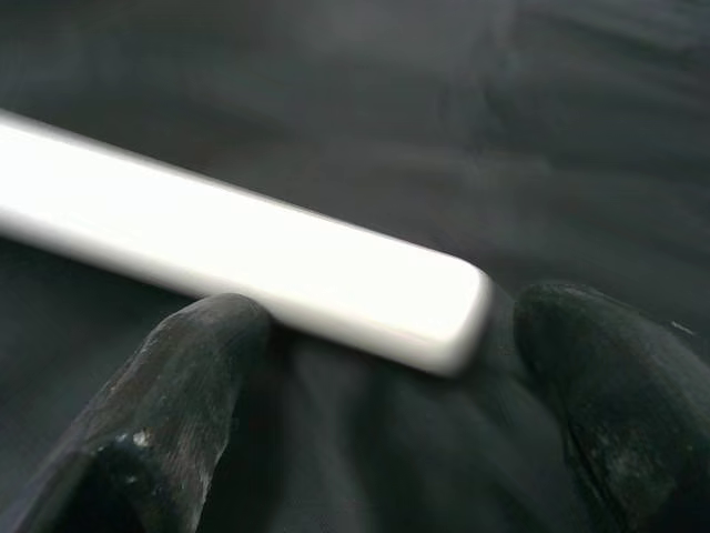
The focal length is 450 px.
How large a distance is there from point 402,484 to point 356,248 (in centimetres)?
5.2

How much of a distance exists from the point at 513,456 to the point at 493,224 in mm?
65

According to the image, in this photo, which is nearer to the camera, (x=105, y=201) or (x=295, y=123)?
(x=105, y=201)

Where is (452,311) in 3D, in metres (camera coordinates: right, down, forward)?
(0.020, 0.011, 0.096)

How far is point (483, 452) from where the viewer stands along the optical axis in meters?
0.098

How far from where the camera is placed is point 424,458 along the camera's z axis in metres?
0.097

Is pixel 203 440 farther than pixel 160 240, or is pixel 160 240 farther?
pixel 160 240

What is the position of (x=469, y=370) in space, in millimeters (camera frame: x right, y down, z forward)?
(27, 26, 107)

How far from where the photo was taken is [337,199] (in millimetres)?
140

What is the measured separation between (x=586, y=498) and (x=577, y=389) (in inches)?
0.70

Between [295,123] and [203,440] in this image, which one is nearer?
[203,440]

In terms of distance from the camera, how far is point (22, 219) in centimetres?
10.3

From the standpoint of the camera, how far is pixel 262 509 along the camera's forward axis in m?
0.090

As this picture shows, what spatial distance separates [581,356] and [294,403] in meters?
0.062

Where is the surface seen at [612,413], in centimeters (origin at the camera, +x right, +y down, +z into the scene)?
(3.9, 2.3, 6.9)

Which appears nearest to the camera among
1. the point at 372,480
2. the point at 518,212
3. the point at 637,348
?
the point at 637,348

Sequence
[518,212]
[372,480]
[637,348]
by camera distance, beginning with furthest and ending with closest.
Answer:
[518,212] → [372,480] → [637,348]

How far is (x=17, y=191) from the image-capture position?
0.343 feet

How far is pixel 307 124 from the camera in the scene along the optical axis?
0.156 metres

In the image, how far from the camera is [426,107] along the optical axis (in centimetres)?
16.6

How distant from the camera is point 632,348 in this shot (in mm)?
67

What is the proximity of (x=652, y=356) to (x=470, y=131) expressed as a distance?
11.3 cm
